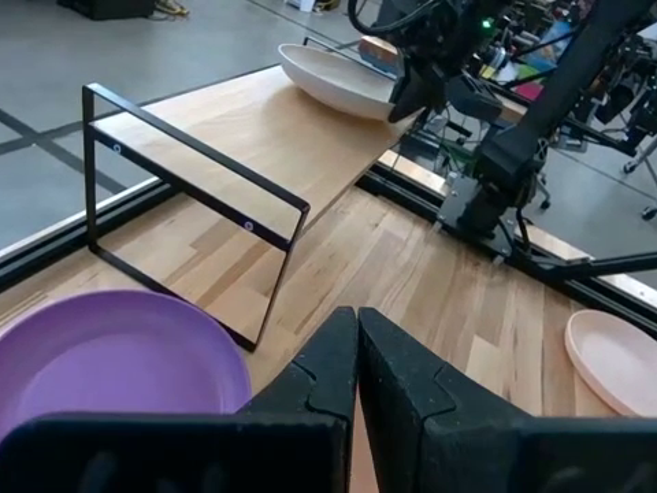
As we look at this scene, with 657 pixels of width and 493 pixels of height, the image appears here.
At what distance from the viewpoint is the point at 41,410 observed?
1.039 ft

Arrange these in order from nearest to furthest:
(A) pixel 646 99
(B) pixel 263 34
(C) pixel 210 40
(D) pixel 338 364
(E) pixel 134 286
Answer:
(D) pixel 338 364
(E) pixel 134 286
(A) pixel 646 99
(C) pixel 210 40
(B) pixel 263 34

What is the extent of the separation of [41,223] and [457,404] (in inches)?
72.16

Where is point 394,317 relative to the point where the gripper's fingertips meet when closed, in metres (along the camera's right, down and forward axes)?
(0.070, 0.064, 0.417)

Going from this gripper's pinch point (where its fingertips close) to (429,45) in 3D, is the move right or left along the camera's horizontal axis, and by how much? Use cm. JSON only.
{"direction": "right", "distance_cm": 8.8}

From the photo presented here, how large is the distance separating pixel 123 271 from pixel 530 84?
5.633ft

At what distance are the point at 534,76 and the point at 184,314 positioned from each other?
1731mm

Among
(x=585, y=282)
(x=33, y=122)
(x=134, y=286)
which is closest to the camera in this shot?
(x=134, y=286)

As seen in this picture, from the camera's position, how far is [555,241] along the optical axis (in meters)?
0.813

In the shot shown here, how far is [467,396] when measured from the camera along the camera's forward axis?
0.063 metres

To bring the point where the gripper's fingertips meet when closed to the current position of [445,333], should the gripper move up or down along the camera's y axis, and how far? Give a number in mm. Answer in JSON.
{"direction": "down", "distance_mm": 84}

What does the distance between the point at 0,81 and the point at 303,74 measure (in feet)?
7.893

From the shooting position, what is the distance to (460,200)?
75.4 cm

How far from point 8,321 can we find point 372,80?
501 mm

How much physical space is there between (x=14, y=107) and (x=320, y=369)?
2542 mm

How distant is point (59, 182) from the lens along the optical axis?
68.90 inches

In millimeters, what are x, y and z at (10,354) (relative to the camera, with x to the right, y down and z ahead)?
(-239, 81, 324)

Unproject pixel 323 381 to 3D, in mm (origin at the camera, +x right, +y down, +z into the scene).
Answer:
(-1, 21, 67)

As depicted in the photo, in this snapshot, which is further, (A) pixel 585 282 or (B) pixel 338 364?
(A) pixel 585 282

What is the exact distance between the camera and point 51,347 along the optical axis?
347 mm

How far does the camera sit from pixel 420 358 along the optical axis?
0.077m

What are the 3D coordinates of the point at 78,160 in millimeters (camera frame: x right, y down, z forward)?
(-1086, -371, 1895)

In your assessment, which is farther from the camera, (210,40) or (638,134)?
(210,40)

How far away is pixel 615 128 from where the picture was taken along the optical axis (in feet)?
5.812

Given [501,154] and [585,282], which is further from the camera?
[585,282]

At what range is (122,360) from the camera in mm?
365

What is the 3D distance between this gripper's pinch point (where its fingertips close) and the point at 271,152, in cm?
33.5
